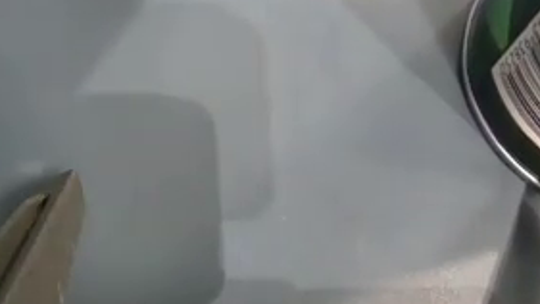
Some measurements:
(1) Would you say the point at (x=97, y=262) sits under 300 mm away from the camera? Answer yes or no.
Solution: Yes.
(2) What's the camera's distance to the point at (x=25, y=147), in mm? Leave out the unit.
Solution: 136
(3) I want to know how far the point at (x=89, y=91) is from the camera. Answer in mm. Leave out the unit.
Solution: 141
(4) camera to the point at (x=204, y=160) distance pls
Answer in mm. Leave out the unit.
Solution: 137
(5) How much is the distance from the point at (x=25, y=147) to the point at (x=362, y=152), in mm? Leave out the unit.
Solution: 73
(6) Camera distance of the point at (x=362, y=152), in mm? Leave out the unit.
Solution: 139
